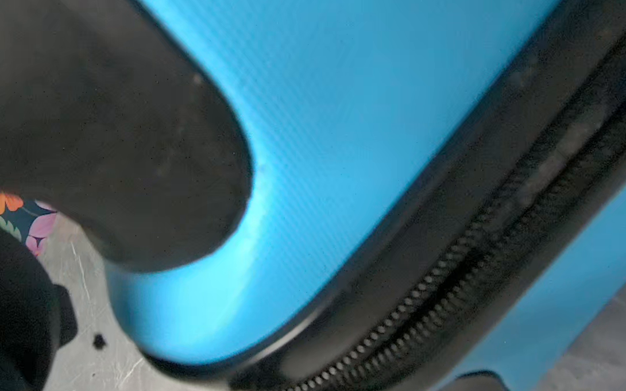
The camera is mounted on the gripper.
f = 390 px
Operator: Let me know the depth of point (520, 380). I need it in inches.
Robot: about 5 inches
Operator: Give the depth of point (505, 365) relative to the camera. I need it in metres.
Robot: about 0.12 metres
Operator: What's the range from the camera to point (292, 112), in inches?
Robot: about 2 inches
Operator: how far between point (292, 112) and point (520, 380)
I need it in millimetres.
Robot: about 120 millimetres
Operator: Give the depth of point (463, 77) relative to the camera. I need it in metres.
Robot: about 0.06 metres
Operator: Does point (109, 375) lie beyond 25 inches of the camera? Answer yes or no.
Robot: no
